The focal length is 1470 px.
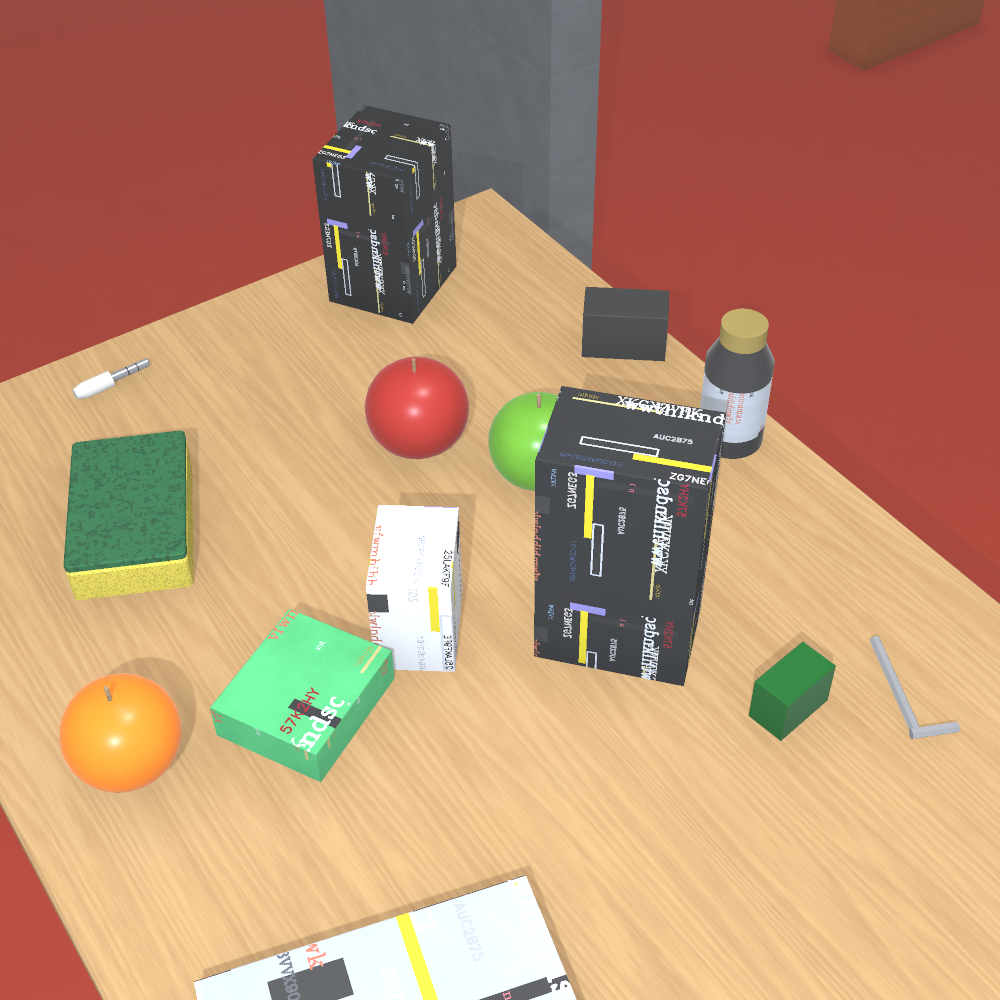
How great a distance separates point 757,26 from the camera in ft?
10.745

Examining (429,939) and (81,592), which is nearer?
(429,939)

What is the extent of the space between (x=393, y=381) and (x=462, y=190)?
145.1 centimetres

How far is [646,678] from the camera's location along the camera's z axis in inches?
33.92

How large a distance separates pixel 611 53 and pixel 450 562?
8.498 ft

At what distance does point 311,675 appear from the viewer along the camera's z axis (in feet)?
2.732

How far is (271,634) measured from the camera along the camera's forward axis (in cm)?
85.4

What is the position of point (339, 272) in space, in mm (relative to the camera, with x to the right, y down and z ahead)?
(-119, -169, 1092)

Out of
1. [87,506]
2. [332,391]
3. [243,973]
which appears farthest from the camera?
[332,391]

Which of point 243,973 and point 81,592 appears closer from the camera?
point 243,973

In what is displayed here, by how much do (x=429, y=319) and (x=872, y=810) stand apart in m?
0.499

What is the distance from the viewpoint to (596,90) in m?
2.056

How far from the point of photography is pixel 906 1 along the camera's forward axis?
3073mm

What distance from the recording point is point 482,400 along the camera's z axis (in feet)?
3.402

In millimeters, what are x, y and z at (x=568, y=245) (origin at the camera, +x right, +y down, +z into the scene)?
(103, -383, 2215)

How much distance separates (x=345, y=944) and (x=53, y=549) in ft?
1.161

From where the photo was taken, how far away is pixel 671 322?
254.5 centimetres

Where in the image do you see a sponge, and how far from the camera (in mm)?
(129, 516), 916 mm
